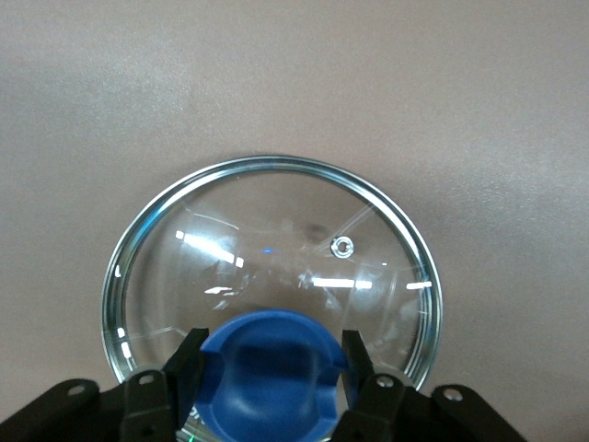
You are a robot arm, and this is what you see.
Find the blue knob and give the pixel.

(x=269, y=366)

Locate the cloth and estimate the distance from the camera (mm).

I can't see the cloth here.

